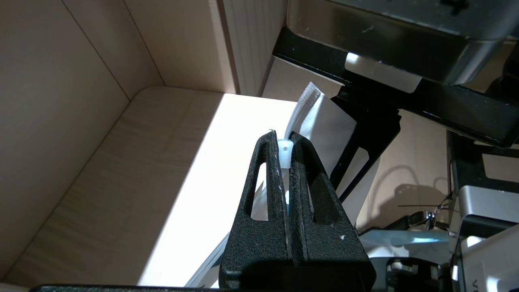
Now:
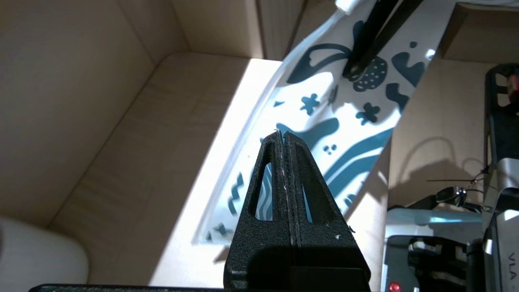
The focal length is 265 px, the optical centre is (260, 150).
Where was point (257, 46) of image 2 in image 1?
[230, 81]
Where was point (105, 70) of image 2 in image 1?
[76, 108]
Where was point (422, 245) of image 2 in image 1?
[400, 266]
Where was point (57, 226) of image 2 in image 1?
[16, 273]
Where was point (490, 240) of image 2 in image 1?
[455, 266]
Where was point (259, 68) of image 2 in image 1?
[233, 101]
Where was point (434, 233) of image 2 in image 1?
[409, 254]
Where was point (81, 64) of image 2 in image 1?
[49, 105]
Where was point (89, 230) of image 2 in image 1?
[52, 276]
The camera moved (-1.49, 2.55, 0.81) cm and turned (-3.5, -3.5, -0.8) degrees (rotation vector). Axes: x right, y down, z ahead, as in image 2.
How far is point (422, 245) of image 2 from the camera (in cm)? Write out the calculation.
Same point in image 1: (400, 266)
Lens distortion: small
Corrected for the turn = (400, 266) rotated by (3.5, 3.5, 0.8) degrees = (416, 253)
Shift in y = 253 - 245 = 8 px, too small to triangulate
Depth by eye ≈ 77.2 cm
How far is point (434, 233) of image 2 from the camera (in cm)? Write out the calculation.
Same point in image 1: (409, 254)
Lens distortion: small
Corrected for the turn = (409, 254) rotated by (3.5, 3.5, 0.8) degrees = (426, 241)
Shift in x = 426 - 434 = -8 px, too small to triangulate
Depth by eye ≈ 71.4 cm
